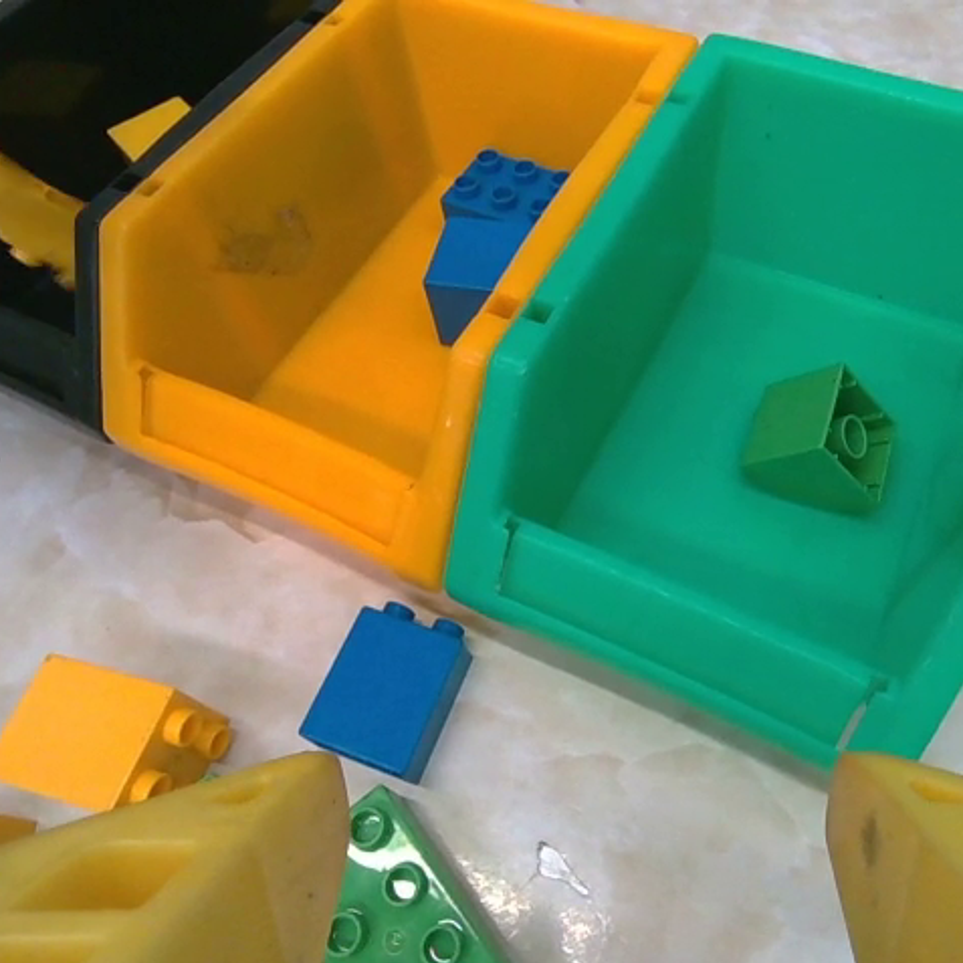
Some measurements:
**Dragging the green container at (810, 212) to the left in the image: away from the centre or toward the centre?**
toward the centre

**If a sorter got both items wrong, which would it have put in the 'small' bin: the blue brick at (388, 695) or the green container at (810, 212)?**
the green container

